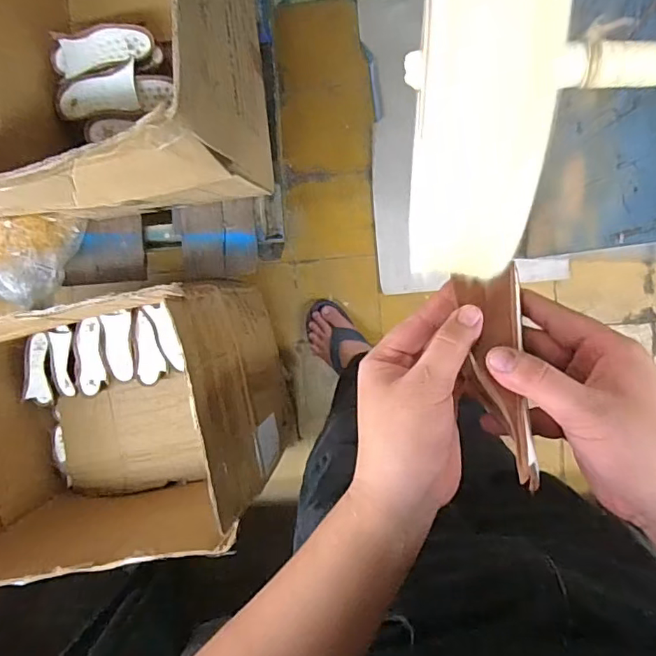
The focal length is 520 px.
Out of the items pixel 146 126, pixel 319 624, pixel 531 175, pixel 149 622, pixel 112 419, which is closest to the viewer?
pixel 531 175

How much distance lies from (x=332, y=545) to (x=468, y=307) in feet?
0.60

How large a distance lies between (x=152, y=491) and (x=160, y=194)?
726 millimetres

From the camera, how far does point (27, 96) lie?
2.880 ft

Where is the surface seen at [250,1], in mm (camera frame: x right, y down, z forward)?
(-139, -585, 916)

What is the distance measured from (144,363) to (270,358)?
326mm

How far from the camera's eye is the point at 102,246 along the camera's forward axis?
1047 mm

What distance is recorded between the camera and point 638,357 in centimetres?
33.7

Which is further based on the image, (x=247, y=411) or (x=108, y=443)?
(x=108, y=443)

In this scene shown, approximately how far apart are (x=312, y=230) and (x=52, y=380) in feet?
2.47

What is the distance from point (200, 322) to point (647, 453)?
2.404 feet

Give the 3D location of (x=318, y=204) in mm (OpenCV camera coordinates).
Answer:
(-24, -309, 1290)

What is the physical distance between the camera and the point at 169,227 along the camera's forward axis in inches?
41.52

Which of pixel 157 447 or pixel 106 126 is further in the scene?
pixel 157 447

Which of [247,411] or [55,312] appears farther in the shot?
[247,411]

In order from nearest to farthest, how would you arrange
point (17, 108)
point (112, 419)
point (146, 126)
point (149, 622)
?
point (146, 126)
point (17, 108)
point (149, 622)
point (112, 419)

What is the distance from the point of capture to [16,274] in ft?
3.33

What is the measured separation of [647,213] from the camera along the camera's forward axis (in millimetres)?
628

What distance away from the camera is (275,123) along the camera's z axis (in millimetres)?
983

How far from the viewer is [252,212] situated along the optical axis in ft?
3.27

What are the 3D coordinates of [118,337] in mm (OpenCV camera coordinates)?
(-509, 23, 1249)

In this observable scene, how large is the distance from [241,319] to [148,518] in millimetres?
503

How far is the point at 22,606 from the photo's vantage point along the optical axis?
1.24 meters
